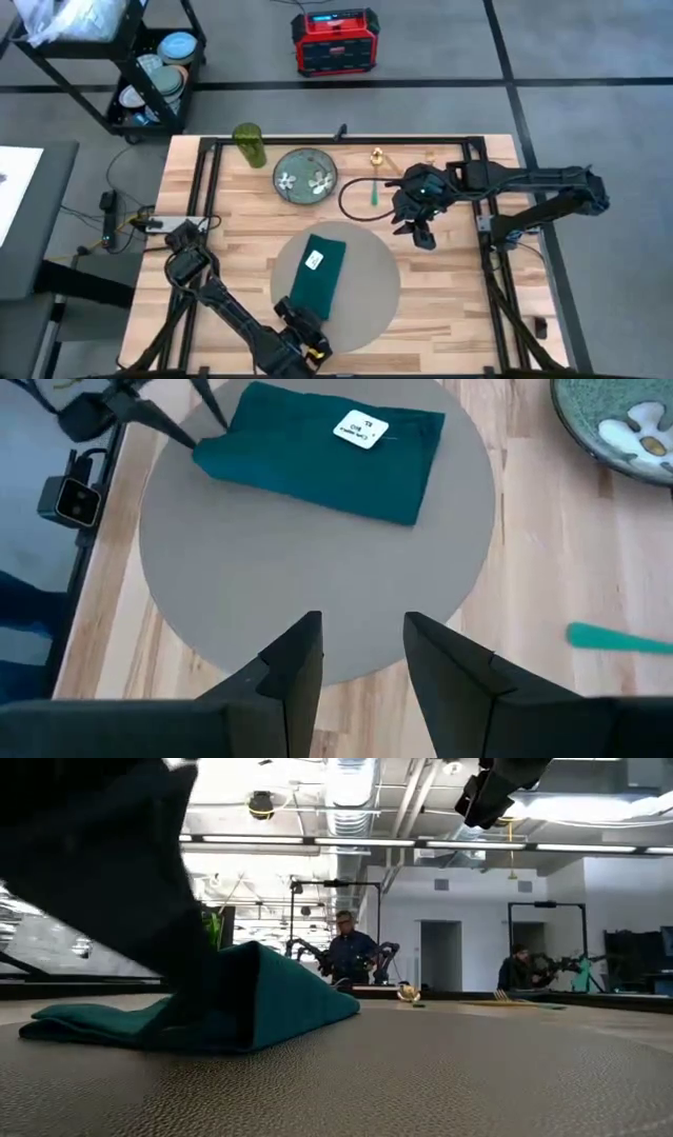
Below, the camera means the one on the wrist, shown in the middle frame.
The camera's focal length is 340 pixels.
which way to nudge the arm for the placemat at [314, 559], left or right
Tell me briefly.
Relative to the end effector, the placemat at [314, 559] falls on the left.
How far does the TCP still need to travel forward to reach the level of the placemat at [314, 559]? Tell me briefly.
The axial distance from the jaws to the placemat at [314, 559] is 0.226 m.
